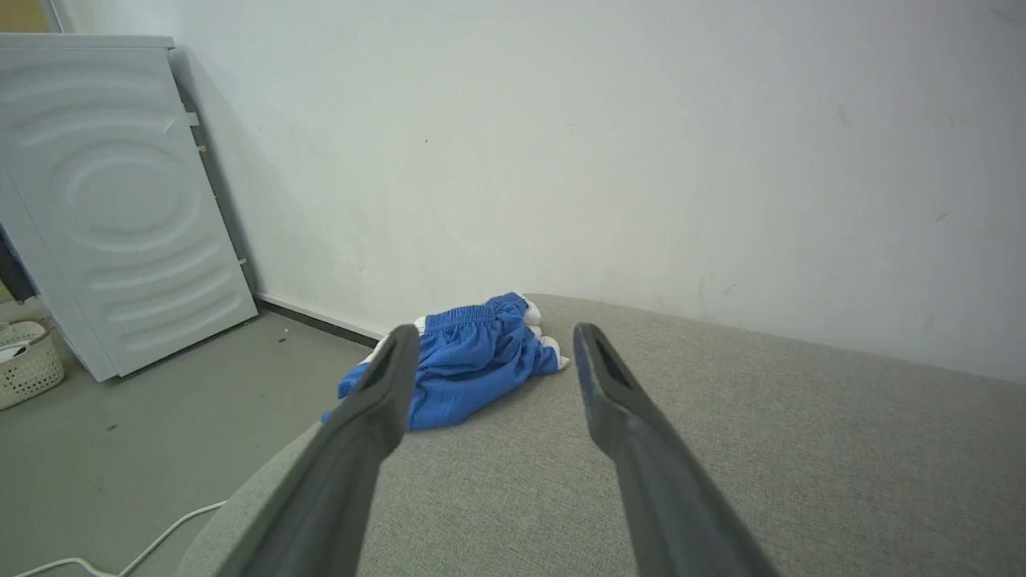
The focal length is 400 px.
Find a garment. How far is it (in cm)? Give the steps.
Position in the image: (473, 364)
Opposite edges: (444, 312), (492, 400)
Size in the image = √((492 − 444)² + (400 − 312)²) = 100 px
Actual size ≈ 9.0 cm
Distance = focal length × actual size / size in the image = 400 × 9.0 / 100 = 36.0 cm
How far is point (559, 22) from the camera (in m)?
0.539
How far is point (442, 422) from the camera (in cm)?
33.6
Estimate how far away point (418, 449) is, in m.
0.322
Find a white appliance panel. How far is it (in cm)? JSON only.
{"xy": [112, 200], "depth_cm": 105.3}
